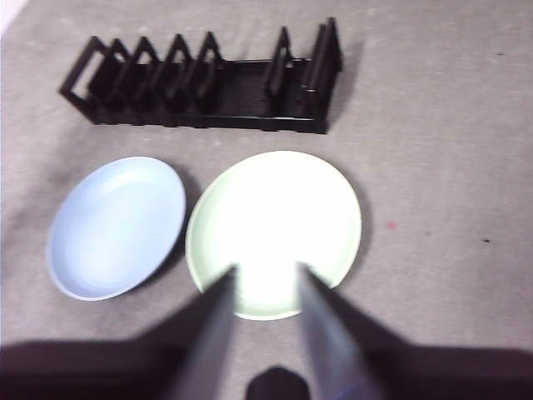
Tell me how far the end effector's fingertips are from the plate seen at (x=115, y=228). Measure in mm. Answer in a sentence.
The straight-line distance between the gripper tips and the plate seen at (x=115, y=228) is 432 millimeters.

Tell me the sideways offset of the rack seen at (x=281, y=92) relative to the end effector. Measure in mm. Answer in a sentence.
Laterally, the rack lies away from the gripper tips by 13 millimeters right.

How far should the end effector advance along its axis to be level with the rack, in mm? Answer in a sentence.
To be level with the rack, the gripper must still advance 424 millimeters.

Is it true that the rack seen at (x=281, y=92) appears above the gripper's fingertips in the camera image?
Yes.

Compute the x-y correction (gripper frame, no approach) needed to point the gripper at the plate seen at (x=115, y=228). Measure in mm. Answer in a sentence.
Aligning the claw with the plate seen at (x=115, y=228) in the gripper frame takes 212 millimeters left and 150 millimeters down.

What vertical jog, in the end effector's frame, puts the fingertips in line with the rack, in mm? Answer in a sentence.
Aligning the fingers with the rack, as seen in the wrist camera, takes a vertical move of 22 millimeters up.

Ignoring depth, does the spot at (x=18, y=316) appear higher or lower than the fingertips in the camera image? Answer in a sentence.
The spot at (x=18, y=316) is lower in the camera image.

